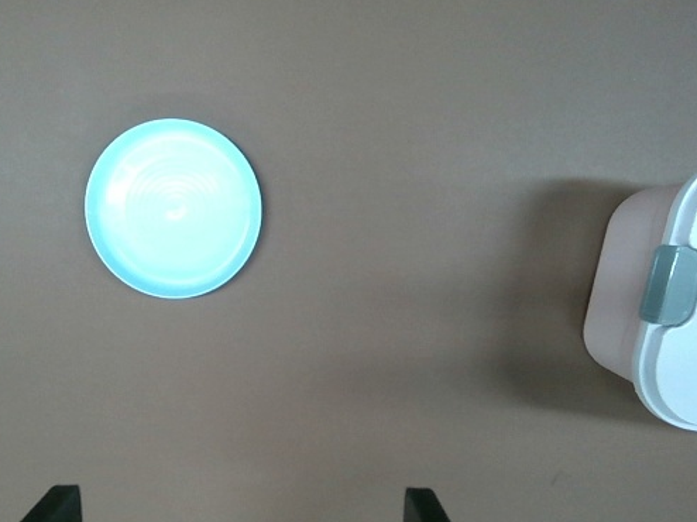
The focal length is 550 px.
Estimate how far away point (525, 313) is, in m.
0.600
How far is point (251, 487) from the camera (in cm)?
63.4
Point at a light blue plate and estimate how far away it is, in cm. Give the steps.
Position in the image: (174, 210)
Endpoints: (110, 145), (236, 272)
Size in the image = sqrt((236 - 110)^2 + (272 - 145)^2) = 179 px
True size: about 18.6 cm
Distance from the camera = focal length * true size / size in the image = 550 * 18.6 / 179 = 57.2 cm
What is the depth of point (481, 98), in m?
0.566
